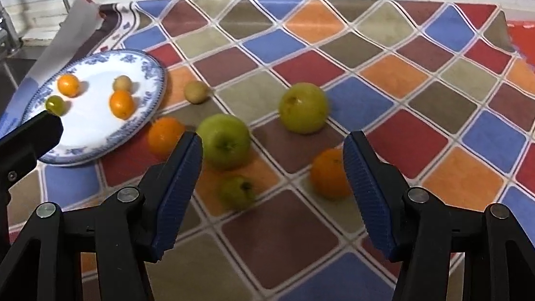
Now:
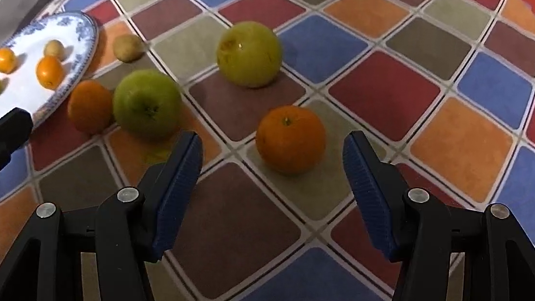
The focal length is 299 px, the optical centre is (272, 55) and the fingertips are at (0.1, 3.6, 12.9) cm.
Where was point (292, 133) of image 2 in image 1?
[338, 168]
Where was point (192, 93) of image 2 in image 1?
[254, 134]
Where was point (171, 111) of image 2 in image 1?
[244, 148]
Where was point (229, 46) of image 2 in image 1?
[291, 101]
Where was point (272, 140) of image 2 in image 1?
[324, 174]
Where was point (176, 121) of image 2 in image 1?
[245, 156]
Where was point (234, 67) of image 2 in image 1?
[294, 118]
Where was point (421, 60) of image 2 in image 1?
[435, 117]
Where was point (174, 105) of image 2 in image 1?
[247, 144]
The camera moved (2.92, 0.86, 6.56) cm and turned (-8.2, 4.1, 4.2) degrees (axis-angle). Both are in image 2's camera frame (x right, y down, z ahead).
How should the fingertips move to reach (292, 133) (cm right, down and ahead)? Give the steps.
Match in image 1: (338, 168)
Lens distortion: too large to triangulate
Depth by eye ≈ 16.2 cm
Right of the camera = (x - centre x) × depth / focal length = (292 - 272) × 16.2 / 299 = 1.1 cm
Down from the camera = (y - centre y) × depth / focal length = (133 - 55) × 16.2 / 299 = 4.2 cm
Offset = (right, down, depth) - fingertips = (1.1, 4.2, 16.2) - (0.1, 3.6, 12.9) = (1.0, 0.6, 3.3) cm
Between the fingers? no
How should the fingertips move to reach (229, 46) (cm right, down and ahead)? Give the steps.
Match in image 1: (291, 101)
Lens distortion: small
With the camera's turn undone = (291, 101) rotated by (8.2, -4.1, -4.2) degrees = (271, 57)
Disparity in x = 271 - 229 = 42 px
Pixels from centre = 271 - 272 = -1 px
Depth = (focal length × move right - pixels from centre × move ahead) / disparity = (299 × 2.92 - (-1) × 6.56) / 42 = (873.08 - (-6.56)) / 42 = 879.64 / 42 = 20.9 cm
Right of the camera = (x - centre x) × depth / focal length = (229 - 272) × 20.9 / 299 = -3.0 cm
Down from the camera = (y - centre y) × depth / focal length = (46 - 55) × 20.9 / 299 = -0.6 cm
Offset = (right, down, depth) - fingertips = (-3.0, -0.6, 20.9) - (0.1, 3.6, 12.9) = (-3.1, -4.2, 8.0) cm
Between the fingers? no
